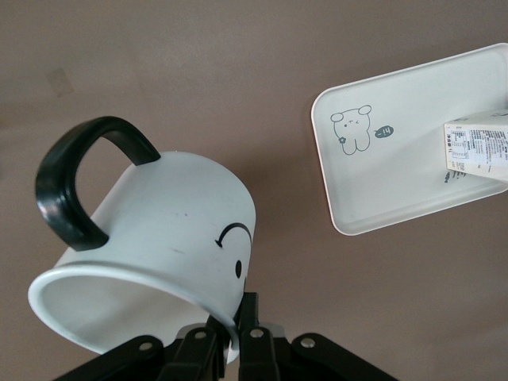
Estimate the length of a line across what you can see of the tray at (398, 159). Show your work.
True span: about 22.1 cm
Edges: (403, 69), (440, 211)
Span in pixels = sqrt((440 - 403)^2 + (211 - 69)^2) = 147 px
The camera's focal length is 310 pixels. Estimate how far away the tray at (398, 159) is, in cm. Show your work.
Distance = focal length * true span / span in pixels = 310 * 22.1 / 147 = 46.6 cm
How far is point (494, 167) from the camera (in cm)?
38.5
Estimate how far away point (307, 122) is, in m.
0.42
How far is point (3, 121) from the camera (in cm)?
38.3
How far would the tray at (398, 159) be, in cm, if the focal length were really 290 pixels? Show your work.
Distance = focal length * true span / span in pixels = 290 * 22.1 / 147 = 43.6 cm
